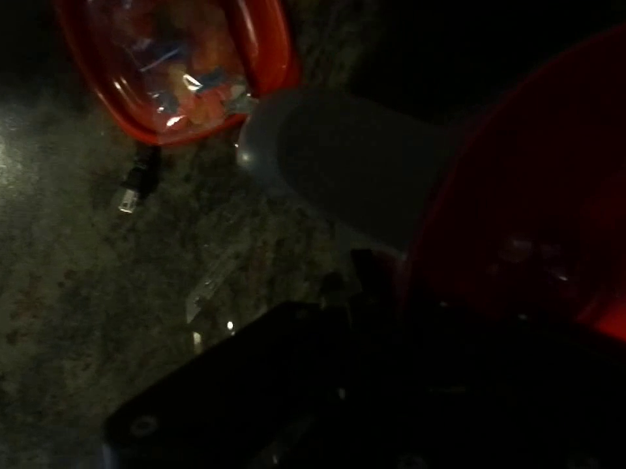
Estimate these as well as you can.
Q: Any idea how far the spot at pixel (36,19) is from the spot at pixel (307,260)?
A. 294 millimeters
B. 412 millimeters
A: A.
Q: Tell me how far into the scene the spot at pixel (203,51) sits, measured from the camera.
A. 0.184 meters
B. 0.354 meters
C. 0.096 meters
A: B.
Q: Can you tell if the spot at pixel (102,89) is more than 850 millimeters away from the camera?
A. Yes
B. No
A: B.
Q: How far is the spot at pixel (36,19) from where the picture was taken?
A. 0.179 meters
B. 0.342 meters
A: B.
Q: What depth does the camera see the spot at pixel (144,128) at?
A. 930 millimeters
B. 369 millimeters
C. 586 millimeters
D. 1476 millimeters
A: B.
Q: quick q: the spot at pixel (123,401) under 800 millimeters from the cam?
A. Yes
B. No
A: A.
